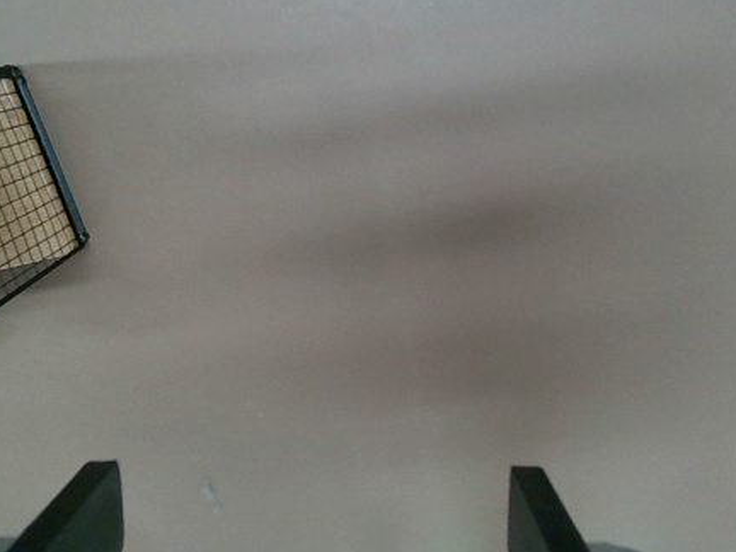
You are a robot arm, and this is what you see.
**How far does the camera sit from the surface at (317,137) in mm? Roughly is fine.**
about 521 millimetres

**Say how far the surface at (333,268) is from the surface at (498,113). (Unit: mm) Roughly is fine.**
about 187 millimetres

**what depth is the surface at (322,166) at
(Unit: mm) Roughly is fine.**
about 530 millimetres

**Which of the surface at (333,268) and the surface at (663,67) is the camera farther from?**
the surface at (333,268)

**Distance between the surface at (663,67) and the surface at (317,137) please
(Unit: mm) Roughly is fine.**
about 266 millimetres

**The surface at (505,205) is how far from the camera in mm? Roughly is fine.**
about 530 millimetres

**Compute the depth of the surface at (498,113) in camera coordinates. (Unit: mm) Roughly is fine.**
about 501 millimetres

